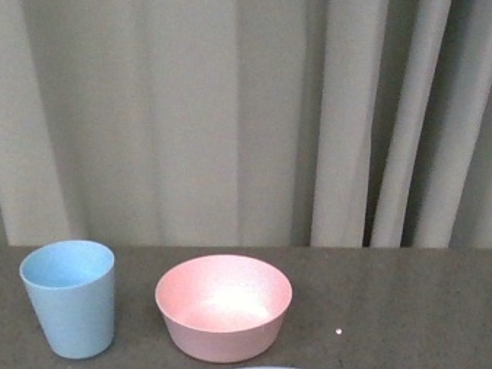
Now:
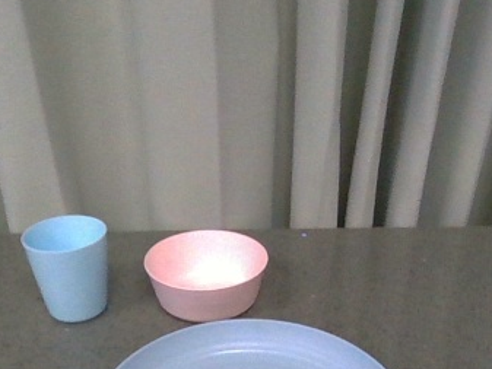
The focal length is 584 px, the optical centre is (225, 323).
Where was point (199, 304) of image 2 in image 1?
[215, 344]
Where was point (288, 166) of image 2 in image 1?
[311, 180]
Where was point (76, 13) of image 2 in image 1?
[83, 10]
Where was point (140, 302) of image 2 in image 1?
[150, 335]
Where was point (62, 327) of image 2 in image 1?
[64, 364]
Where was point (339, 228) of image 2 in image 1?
[365, 248]
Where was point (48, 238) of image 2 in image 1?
[50, 269]
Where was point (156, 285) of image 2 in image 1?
[169, 321]
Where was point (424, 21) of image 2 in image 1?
[471, 26]
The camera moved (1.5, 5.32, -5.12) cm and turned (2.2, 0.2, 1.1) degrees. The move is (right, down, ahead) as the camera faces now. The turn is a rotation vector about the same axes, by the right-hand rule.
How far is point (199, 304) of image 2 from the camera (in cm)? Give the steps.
Match in image 1: (215, 344)
Lens distortion: small
Corrected for the turn = (215, 344) rotated by (-2.2, -0.2, -1.1) degrees = (214, 367)
Shift in y = 367 - 304 = 63 px
Pixels from centre = 367 - 323 = 44 px
Depth = (focal length * move down - pixels from centre * move ahead) / shift = (584 * 5.32 - 44 * (-5.12)) / 63 = (3106.88 - (-225.28)) / 63 = 3332.16 / 63 = 52.9 cm
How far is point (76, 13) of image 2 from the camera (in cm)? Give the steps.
Match in image 1: (83, 10)
Lens distortion: small
Corrected for the turn = (83, 10) rotated by (-2.2, -0.2, -1.1) degrees = (78, 41)
Shift in y = 41 - 13 = 28 px
Pixels from centre = 41 - 323 = -282 px
Depth = (focal length * move down - pixels from centre * move ahead) / shift = (584 * 5.32 - (-282) * (-5.12)) / 28 = (3106.88 - 1443.84) / 28 = 1663.04 / 28 = 59.4 cm
